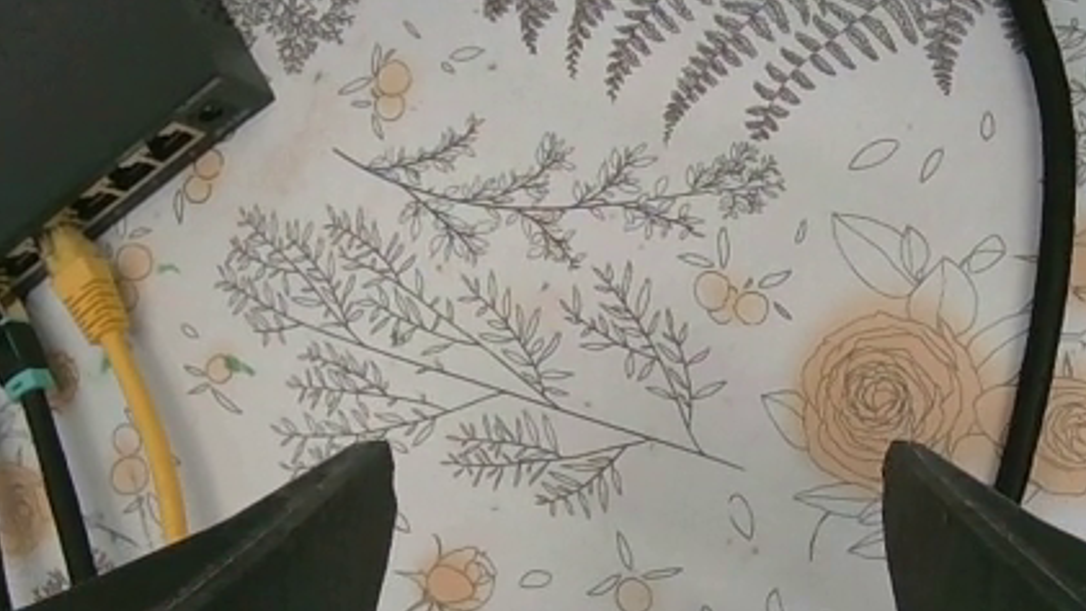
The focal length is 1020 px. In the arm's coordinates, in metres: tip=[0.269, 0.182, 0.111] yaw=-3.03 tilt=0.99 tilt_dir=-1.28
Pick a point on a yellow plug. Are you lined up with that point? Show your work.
Yellow plug: pixel (81, 274)
Going straight down, the gripper lands at: (748, 455)
Offset right in the picture ≈ -0.180 m
Offset up in the picture ≈ 0.048 m
Picture right, in the arm's axes = (cos(yaw), sin(yaw)) = (cos(-3.03), sin(-3.03)) = (-0.994, -0.111)
Picture up, in the arm's axes = (-sin(yaw), cos(yaw)) = (0.111, -0.994)
Move = offset right × picture right + offset up × picture up = -0.180 × (-0.994, -0.111) + 0.048 × (0.111, -0.994) = (0.184, -0.028) m
Goal = tip + move = (0.269, 0.182) + (0.184, -0.028) = (0.453, 0.154) m
Distance to move = √(0.184² + (-0.028)²) = 0.186 m
Lined up (within 0.02 m)? 0.186 ≥ 0.02, so no
